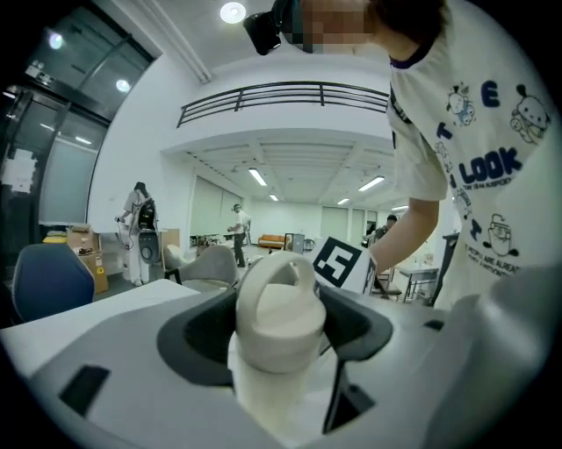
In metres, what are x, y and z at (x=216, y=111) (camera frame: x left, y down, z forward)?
(1.225, -2.191, 1.973)

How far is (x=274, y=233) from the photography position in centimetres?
539.1

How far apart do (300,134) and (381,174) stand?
2737 mm

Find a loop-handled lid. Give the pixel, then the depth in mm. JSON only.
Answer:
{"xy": [279, 324], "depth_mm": 69}

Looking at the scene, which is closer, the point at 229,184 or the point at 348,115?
the point at 348,115

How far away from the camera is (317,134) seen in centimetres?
167.3

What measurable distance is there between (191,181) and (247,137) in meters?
2.132

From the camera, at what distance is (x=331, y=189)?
441.1 cm

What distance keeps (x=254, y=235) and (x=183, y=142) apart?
4208 mm

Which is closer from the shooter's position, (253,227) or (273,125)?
(273,125)

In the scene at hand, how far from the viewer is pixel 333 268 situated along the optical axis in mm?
152

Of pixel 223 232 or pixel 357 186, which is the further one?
pixel 223 232

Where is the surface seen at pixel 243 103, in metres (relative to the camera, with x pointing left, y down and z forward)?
(0.667, -2.255, 1.928)

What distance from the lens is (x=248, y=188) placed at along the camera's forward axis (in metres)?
5.468

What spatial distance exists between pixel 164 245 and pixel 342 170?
4308 millimetres

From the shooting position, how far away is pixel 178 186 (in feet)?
8.587

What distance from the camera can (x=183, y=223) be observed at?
284.1cm

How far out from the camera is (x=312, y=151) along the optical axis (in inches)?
99.44
